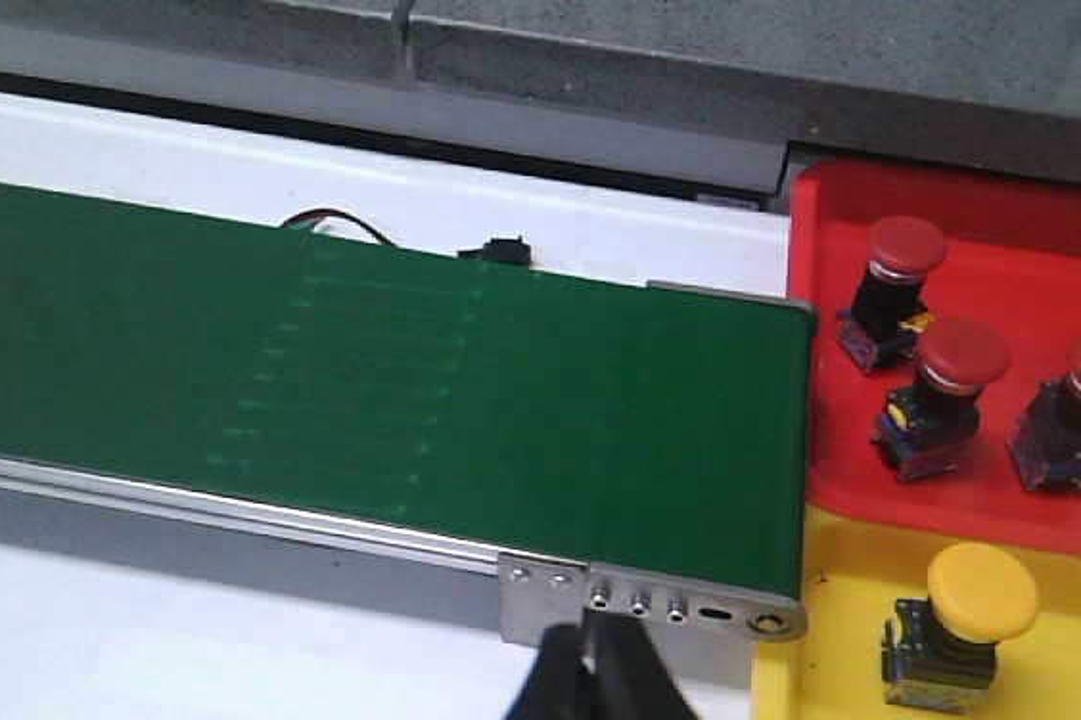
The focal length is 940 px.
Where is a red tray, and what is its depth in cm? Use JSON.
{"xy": [1053, 263], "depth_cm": 55.8}
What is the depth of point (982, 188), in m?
0.54
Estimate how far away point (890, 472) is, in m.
0.46
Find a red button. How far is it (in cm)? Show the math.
Location: (907, 244)
Edge pixels: (869, 246), (945, 246)
Size in the image = 945 - 869 = 76 px
Actual size ≈ 3.5 cm
Distance = focal length * actual size / size in the image = 940 * 3.5 / 76 = 43.3 cm
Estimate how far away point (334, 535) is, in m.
0.35
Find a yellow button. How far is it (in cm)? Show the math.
Location: (984, 594)
Edge pixels: (930, 592), (1037, 592)
Size in the image = 1037 - 930 = 107 px
Actual size ≈ 3.6 cm
Distance = focal length * actual size / size in the image = 940 * 3.6 / 107 = 31.6 cm
